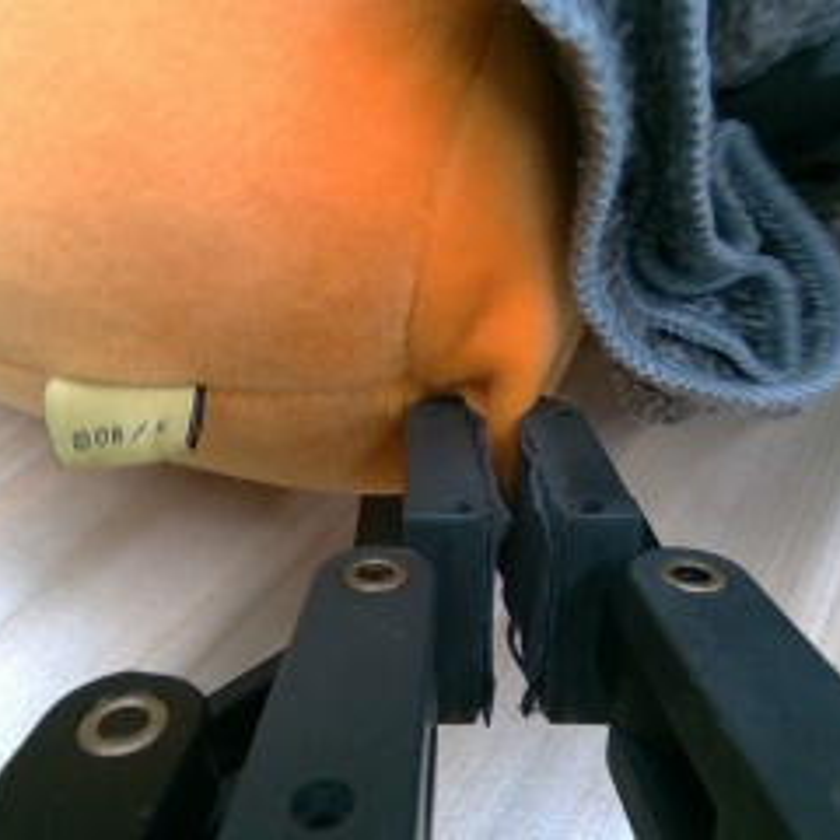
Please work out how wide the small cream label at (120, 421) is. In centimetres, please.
1.1 centimetres.

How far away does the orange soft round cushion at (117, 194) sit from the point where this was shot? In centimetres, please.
8.7 centimetres.

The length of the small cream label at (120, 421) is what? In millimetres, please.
19 millimetres.

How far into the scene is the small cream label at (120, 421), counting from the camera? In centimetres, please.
9.9 centimetres.

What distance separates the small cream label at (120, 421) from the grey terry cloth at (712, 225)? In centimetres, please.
8.7 centimetres.

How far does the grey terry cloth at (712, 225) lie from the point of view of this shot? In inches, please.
4.3 inches.

